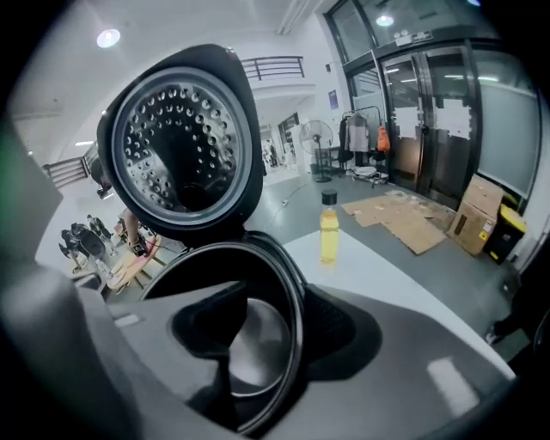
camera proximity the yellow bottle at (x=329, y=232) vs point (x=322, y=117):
the yellow bottle at (x=329, y=232)
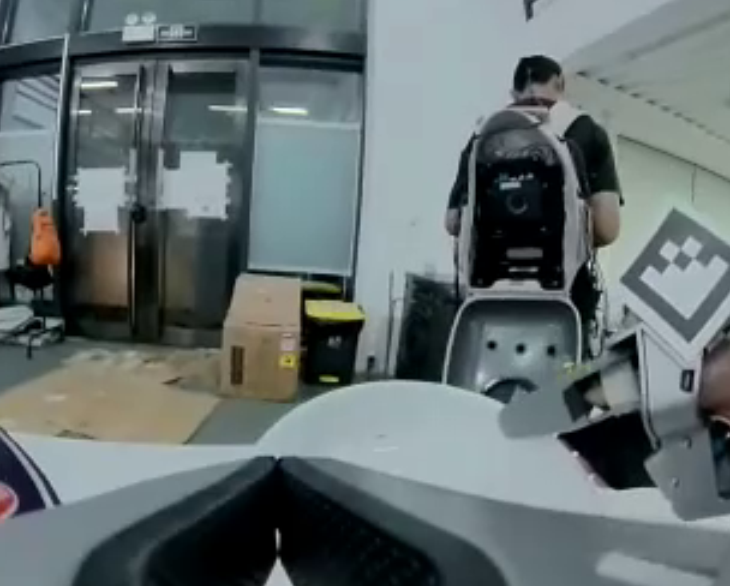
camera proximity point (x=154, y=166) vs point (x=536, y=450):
point (x=536, y=450)
